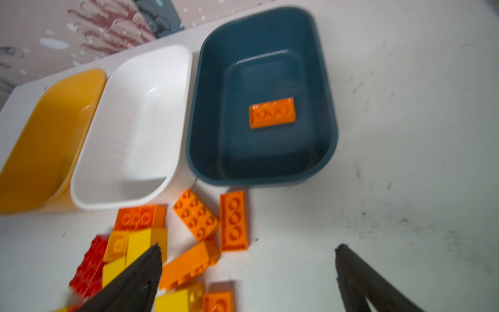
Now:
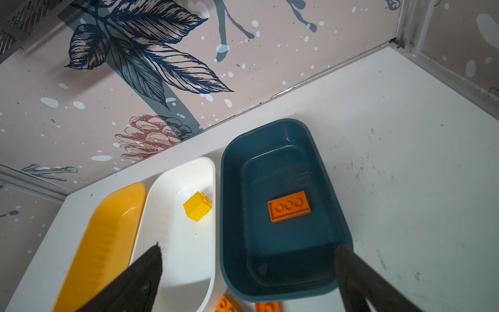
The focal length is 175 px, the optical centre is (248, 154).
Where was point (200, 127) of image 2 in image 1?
[182, 25]
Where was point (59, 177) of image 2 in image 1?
[2, 62]
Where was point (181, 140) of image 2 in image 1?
[156, 38]
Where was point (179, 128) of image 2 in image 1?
[155, 20]
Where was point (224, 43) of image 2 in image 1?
out of view
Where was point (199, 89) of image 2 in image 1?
out of view
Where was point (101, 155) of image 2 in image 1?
[53, 39]
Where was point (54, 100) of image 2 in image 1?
out of view
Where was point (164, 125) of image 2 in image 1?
[136, 11]
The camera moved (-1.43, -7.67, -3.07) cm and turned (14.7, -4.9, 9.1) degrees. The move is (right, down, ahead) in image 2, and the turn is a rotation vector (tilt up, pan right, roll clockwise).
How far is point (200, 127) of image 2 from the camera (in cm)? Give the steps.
Match in image 1: (182, 25)
Lens distortion: small, but non-square pixels can throw off triangulation
Depth by eye ~ 55.3 cm
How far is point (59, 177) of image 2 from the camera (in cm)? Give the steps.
Match in image 1: (2, 62)
Lens distortion: small, but non-square pixels can throw off triangulation
Depth by eye ~ 63.6 cm
